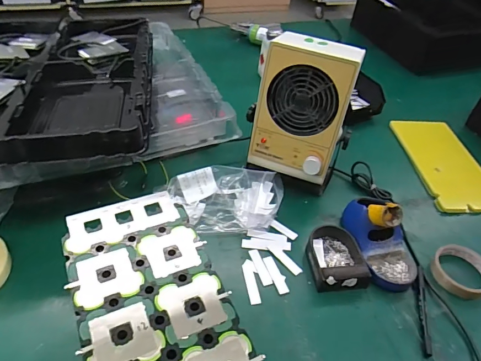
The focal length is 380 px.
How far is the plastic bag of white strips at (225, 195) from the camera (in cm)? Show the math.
Endpoints: (166, 190), (283, 190)
Real size ≈ 19.8 cm
Size in pixels = 283 − 166 = 117 px
Depth = focal length × real size / size in pixels = 380 × 19.8 / 117 = 64.3 cm
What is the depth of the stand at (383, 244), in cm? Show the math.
Endpoints: (354, 199), (407, 289)
Real size ≈ 16.2 cm
Size in pixels = √((407 − 354)² + (289 − 199)²) = 104 px
Depth = focal length × real size / size in pixels = 380 × 16.2 / 104 = 59.2 cm
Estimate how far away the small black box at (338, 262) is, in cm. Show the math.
Endpoints: (333, 225), (333, 290)
Real size ≈ 10.0 cm
Size in pixels = 290 − 225 = 65 px
Depth = focal length × real size / size in pixels = 380 × 10.0 / 65 = 58.5 cm
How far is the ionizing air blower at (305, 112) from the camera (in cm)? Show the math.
Endpoints: (340, 42), (304, 188)
Real size ≈ 25.5 cm
Size in pixels = √((340 − 304)² + (188 − 42)²) = 150 px
Depth = focal length × real size / size in pixels = 380 × 25.5 / 150 = 64.6 cm
